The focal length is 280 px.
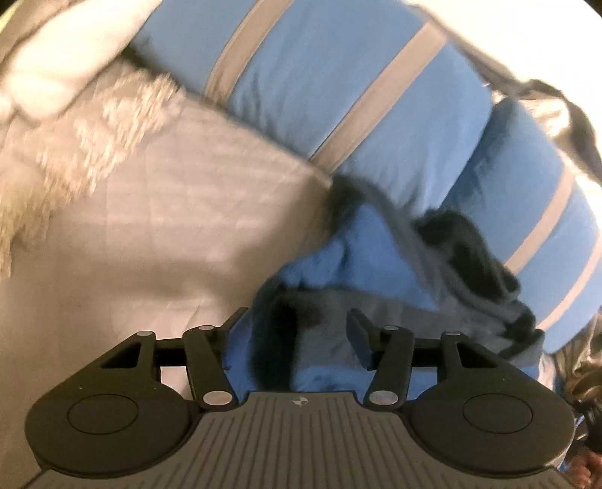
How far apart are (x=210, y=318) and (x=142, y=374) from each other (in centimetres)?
14.4

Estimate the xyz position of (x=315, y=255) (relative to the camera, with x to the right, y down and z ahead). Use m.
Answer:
(0.012, 0.003, 0.223)

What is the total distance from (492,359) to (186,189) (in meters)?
0.292

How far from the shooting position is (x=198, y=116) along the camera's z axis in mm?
358

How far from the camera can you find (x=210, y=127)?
357 mm

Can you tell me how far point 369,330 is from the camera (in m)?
0.104

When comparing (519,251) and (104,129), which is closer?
(104,129)

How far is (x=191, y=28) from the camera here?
0.280 m

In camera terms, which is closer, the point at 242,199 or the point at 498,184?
the point at 242,199

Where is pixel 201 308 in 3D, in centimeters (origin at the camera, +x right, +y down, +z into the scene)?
(-7.6, 4.4, 20.6)

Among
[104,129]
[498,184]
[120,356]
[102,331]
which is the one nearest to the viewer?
[120,356]

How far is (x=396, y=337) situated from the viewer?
0.307 feet

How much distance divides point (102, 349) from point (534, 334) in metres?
0.579

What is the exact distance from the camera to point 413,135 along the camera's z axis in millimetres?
355

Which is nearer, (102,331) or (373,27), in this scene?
(102,331)

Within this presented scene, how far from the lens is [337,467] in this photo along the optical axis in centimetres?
4.0

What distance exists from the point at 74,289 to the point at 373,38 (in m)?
0.441

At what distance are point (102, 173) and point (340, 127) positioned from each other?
0.994 feet

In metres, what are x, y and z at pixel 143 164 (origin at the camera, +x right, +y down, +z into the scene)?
(-0.170, -0.095, 0.262)

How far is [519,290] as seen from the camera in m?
0.364

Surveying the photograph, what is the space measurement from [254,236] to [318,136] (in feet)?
0.623

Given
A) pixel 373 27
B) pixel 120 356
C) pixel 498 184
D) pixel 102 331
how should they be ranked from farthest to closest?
pixel 498 184, pixel 373 27, pixel 102 331, pixel 120 356

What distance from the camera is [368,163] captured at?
15.06 inches
